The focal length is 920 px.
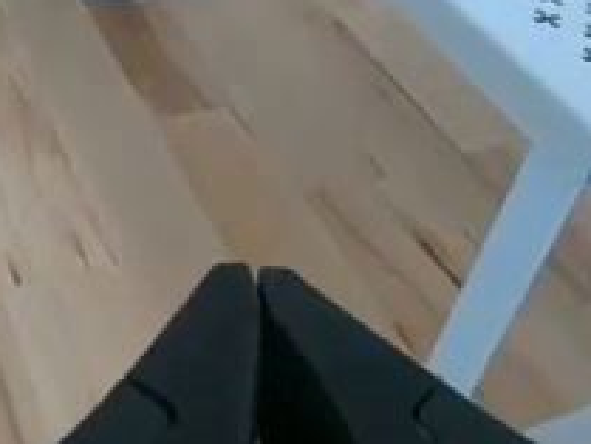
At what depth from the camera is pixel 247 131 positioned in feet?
1.36

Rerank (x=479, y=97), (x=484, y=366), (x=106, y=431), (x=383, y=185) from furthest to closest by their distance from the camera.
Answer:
(x=479, y=97)
(x=383, y=185)
(x=484, y=366)
(x=106, y=431)

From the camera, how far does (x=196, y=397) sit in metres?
0.07

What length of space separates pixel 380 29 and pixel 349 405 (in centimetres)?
44.8

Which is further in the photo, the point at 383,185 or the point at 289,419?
the point at 383,185

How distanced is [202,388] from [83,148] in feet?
1.06

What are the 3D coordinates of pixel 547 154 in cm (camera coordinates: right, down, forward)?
(5.1, -1.5, 20.1)

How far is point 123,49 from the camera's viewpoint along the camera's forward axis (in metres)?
0.44

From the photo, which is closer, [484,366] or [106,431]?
[106,431]

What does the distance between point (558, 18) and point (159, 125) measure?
0.729 ft

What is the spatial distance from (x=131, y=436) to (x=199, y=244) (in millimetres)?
293

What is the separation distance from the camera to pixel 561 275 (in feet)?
1.28

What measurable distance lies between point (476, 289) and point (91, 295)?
15.0 cm

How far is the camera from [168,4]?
479 mm

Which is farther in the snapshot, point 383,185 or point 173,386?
point 383,185

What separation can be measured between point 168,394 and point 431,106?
0.40 m

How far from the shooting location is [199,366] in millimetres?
77

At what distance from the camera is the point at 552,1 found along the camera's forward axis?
223 millimetres

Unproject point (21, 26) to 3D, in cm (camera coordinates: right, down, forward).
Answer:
(-13.5, -9.6, 43.8)

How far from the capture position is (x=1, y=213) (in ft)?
1.14

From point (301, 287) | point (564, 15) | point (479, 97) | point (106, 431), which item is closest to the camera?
point (106, 431)

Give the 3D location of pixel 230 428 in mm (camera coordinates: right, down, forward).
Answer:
(-5, 15, 68)

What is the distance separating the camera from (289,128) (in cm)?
42.2
